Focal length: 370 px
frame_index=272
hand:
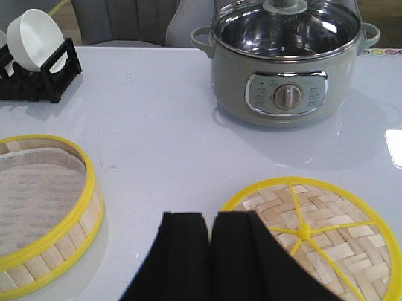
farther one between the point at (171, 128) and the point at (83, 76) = point at (83, 76)
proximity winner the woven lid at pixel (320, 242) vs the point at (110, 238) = woven lid at pixel (320, 242)
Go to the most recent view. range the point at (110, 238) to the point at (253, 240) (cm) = 40
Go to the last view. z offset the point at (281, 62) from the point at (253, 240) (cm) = 41
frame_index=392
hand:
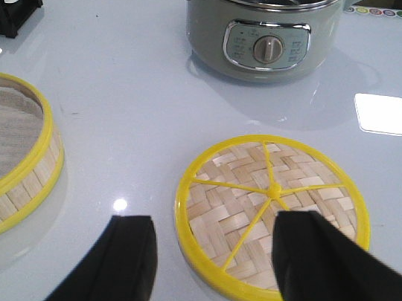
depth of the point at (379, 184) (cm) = 46
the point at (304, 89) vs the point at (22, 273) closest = point at (22, 273)
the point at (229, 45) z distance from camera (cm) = 51
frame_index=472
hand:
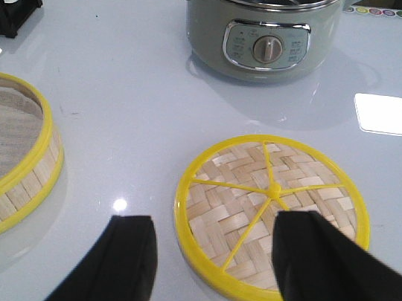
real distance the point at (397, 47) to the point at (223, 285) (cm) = 55
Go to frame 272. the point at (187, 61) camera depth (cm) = 79
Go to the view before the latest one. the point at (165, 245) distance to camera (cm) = 41
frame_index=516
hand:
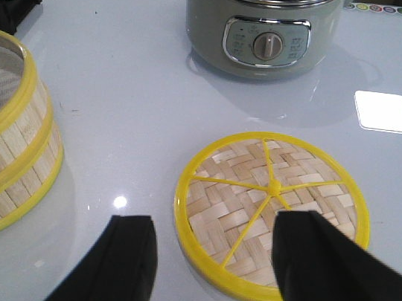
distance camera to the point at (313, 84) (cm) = 58
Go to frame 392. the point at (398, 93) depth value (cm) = 58
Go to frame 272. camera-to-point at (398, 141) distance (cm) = 57
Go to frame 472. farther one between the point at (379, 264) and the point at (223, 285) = point at (223, 285)
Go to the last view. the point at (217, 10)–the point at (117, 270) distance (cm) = 47
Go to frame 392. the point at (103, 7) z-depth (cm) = 70
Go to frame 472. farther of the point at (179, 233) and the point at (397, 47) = point at (397, 47)
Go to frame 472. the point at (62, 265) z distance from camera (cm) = 38
